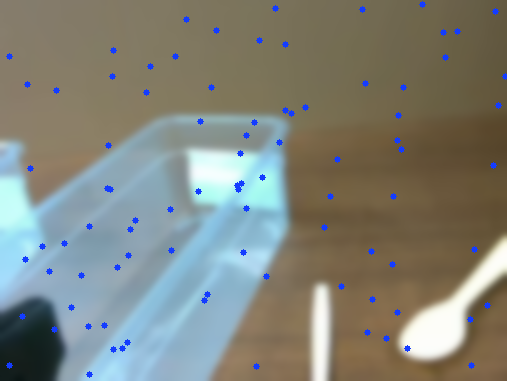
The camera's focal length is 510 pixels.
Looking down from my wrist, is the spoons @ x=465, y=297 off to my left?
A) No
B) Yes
A)
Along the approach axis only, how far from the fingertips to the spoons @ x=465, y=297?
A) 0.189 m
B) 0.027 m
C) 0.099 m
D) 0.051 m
A)
